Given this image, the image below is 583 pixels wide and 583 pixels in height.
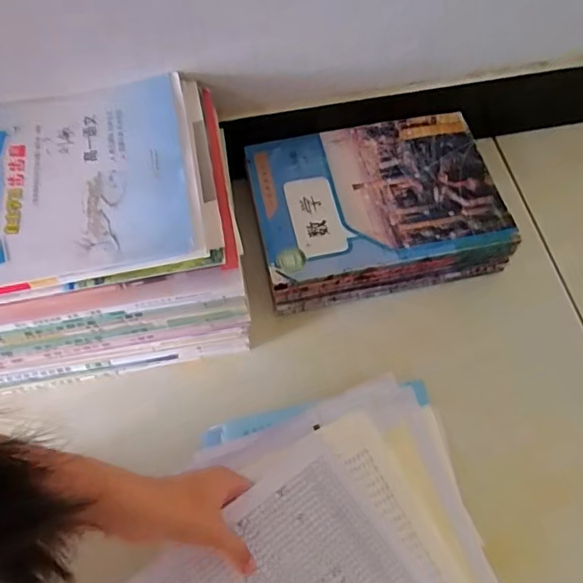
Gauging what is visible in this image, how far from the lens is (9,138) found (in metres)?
0.49

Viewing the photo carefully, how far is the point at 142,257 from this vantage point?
1.399 feet

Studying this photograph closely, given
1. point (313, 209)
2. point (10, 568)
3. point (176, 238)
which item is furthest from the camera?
point (313, 209)

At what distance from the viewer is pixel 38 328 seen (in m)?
0.44

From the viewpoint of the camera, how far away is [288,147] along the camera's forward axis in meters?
0.61

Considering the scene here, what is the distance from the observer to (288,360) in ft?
1.97

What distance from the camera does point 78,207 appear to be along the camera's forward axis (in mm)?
450

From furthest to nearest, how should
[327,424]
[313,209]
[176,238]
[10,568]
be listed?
[313,209]
[327,424]
[176,238]
[10,568]

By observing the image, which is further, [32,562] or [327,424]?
[327,424]

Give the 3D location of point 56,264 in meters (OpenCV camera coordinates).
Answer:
(-0.182, -0.021, 0.418)

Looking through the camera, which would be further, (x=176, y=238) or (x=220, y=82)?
(x=220, y=82)

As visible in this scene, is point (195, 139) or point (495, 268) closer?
point (195, 139)

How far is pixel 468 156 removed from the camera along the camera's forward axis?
0.59m

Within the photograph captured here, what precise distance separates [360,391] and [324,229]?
168mm

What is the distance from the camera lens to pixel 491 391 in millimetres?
541

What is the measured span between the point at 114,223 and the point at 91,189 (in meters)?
0.04

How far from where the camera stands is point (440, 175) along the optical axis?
0.58m

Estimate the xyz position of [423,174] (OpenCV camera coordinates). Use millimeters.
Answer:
(143, -127, 588)

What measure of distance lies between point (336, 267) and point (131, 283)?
201 millimetres

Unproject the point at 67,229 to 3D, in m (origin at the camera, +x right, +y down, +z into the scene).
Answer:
(-0.182, -0.050, 0.439)

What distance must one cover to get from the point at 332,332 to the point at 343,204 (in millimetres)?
138

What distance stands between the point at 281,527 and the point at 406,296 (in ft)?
0.90

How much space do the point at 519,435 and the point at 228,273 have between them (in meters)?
0.32
